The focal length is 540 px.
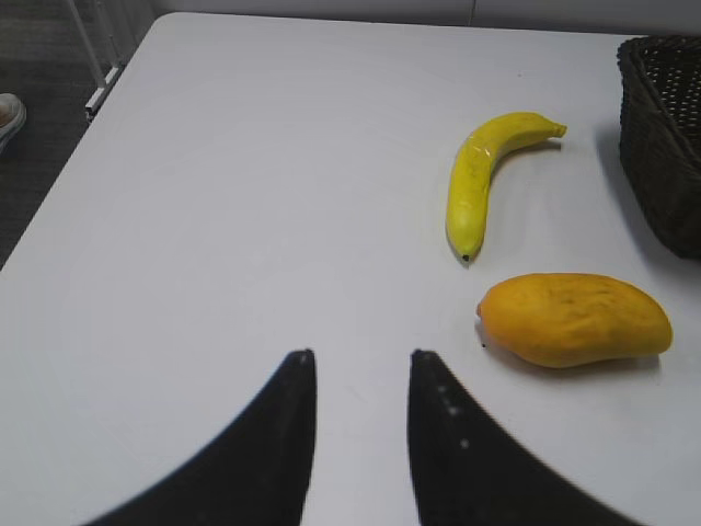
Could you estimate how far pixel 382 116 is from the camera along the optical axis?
51.0cm

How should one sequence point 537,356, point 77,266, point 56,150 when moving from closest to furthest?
point 537,356
point 77,266
point 56,150

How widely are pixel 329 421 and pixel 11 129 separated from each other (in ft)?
5.536

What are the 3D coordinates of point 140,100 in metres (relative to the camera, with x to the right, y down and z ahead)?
(-0.208, -0.143, 0.537)

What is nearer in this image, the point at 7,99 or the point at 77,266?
the point at 77,266

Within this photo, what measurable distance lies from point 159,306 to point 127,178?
0.142 metres

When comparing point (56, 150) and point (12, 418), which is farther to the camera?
point (56, 150)

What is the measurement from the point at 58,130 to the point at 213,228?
1.478 meters

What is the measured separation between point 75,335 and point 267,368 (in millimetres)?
138

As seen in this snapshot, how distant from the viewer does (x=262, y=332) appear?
1.213ft

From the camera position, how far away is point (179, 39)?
1.982 feet

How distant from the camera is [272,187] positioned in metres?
0.455

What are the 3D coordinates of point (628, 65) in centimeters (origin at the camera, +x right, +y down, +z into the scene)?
(21.2, -13.7, 41.6)

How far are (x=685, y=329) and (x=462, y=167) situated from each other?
190mm

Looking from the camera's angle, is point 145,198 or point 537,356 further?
point 145,198

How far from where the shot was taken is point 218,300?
0.387 meters

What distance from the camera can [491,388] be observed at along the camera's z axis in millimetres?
340

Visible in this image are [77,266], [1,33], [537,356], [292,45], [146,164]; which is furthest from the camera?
[1,33]

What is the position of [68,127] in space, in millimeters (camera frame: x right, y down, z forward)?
(-856, -356, 1649)

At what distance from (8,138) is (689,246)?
70.68 inches

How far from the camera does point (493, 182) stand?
454mm

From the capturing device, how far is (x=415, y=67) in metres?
0.561

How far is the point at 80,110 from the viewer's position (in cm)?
170.0
